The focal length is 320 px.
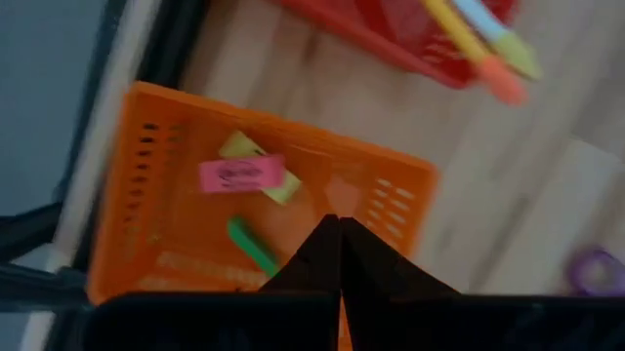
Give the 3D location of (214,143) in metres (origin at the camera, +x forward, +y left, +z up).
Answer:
(0.194, 0.062, 0.021)

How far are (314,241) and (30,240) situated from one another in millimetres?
211

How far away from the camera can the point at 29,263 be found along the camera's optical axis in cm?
19.7

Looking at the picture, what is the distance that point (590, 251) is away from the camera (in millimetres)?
231

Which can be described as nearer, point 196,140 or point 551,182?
point 196,140

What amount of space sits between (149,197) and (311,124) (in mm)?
103

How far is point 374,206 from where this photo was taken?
19.8 centimetres

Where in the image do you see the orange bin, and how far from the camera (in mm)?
(146, 224), 184 mm

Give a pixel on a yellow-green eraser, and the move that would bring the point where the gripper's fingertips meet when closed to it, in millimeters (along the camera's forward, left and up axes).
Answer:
(281, 190), offset (82, 30, 12)

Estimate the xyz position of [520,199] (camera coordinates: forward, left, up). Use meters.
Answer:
(0.219, -0.144, -0.015)

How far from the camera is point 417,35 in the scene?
191 mm

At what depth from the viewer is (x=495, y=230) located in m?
0.222

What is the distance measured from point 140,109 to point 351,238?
11.5 cm

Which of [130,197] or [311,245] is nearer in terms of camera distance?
[311,245]

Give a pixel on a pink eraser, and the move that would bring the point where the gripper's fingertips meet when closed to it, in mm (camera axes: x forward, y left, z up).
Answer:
(242, 175), offset (69, 51, 20)

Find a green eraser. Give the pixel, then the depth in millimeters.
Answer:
(252,243), 191 millimeters

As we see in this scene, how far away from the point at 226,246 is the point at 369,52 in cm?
15.2

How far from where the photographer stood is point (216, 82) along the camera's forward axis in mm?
189

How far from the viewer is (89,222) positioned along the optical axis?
0.628ft

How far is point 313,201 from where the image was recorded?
205 mm

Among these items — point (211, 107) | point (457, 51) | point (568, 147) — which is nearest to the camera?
point (211, 107)
